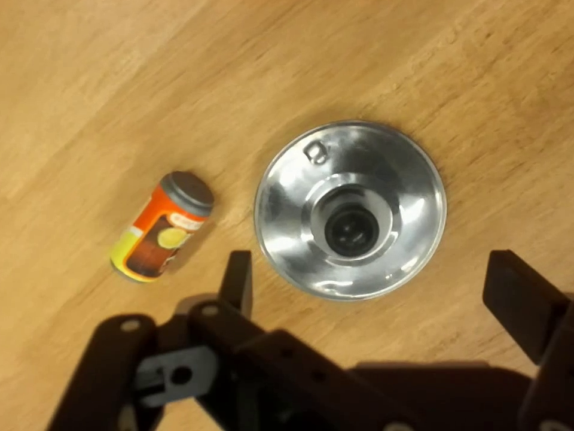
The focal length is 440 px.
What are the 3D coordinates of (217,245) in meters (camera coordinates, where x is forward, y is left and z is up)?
(0.235, 0.037, -0.016)

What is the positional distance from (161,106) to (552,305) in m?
0.180

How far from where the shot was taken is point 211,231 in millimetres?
232

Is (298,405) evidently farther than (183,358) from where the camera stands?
No

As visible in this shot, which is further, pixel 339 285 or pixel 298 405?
pixel 339 285

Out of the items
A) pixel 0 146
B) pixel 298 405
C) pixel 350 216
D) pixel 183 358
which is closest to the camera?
pixel 298 405

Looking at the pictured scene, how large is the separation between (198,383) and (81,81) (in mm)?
162

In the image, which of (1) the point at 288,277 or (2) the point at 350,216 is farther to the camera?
(1) the point at 288,277

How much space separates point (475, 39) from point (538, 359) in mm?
139

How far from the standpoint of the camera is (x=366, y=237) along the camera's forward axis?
19.5cm

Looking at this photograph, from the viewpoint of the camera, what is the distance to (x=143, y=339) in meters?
0.101

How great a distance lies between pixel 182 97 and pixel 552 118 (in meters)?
0.176

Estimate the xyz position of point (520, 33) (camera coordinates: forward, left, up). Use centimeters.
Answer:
(19.4, -10.4, 8.1)

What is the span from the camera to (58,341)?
262 mm

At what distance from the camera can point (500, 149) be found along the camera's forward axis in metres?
0.211

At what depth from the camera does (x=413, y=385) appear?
8.9 cm

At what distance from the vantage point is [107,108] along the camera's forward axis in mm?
213

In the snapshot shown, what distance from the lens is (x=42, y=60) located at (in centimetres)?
20.8

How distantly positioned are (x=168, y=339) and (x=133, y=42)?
15.0 centimetres

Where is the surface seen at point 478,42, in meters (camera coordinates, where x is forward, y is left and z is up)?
(0.196, -0.086, 0.078)

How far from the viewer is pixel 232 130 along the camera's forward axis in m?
0.214

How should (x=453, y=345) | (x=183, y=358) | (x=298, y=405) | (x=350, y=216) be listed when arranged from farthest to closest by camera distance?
(x=453, y=345)
(x=350, y=216)
(x=183, y=358)
(x=298, y=405)

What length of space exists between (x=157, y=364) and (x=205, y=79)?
143 mm
